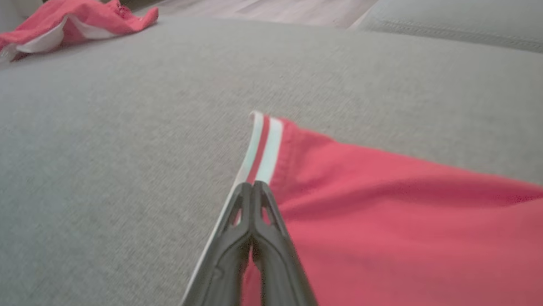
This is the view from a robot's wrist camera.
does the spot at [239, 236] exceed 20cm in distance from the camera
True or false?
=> false
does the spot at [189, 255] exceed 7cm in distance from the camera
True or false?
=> true
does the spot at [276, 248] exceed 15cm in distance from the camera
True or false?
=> false
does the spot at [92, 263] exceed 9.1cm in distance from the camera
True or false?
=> true
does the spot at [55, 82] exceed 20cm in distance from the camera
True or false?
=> true
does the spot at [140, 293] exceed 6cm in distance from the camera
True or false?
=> true
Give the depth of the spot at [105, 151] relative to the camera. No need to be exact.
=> 18cm
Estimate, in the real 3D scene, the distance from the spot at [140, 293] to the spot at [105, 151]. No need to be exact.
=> 11cm
